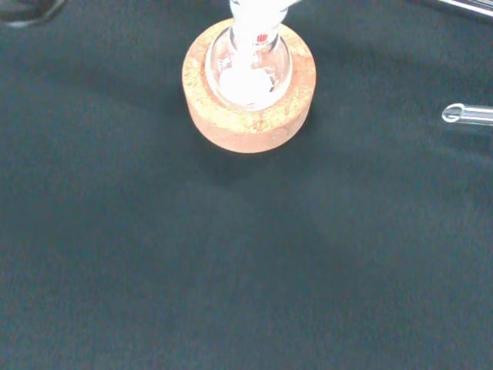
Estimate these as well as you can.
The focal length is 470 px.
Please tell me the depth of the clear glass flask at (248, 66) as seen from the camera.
around 25.7cm

